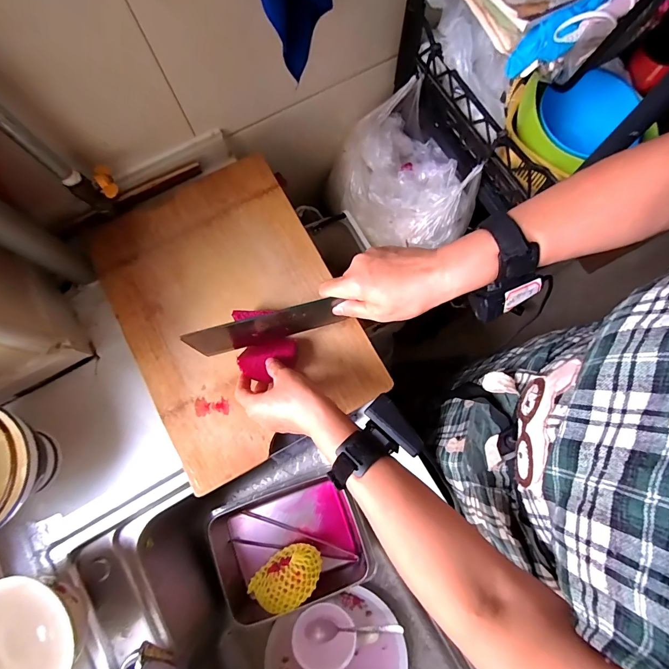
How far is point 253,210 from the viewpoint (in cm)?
57.9

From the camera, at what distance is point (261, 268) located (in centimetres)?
55.2

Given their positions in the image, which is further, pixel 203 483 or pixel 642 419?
pixel 203 483

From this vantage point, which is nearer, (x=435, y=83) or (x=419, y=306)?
(x=419, y=306)

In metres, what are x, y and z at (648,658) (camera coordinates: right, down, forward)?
(0.144, 0.149, 0.148)

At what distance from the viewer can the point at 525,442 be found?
0.305 m

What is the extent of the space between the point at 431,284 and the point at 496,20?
0.323 meters

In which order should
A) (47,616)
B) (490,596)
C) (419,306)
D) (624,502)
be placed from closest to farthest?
(624,502), (490,596), (419,306), (47,616)

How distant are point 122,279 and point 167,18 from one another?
0.404 m

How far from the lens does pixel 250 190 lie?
0.587 metres

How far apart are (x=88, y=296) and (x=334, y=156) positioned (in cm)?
55.1

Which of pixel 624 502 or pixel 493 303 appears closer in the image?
pixel 624 502

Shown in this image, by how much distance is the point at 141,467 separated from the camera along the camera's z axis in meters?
0.517

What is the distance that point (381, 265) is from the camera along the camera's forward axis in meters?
0.350

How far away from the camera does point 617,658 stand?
0.159m

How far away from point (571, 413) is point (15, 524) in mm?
700

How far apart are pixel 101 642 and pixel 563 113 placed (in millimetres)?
1032

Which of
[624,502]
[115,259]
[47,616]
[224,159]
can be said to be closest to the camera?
[624,502]

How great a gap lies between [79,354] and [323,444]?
415mm

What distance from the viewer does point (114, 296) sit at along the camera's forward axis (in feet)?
1.821

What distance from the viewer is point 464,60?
0.512 meters

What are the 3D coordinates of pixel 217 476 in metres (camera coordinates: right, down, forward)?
(-0.160, 0.196, 0.481)

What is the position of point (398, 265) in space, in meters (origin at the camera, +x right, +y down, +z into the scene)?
(0.063, -0.066, 0.347)
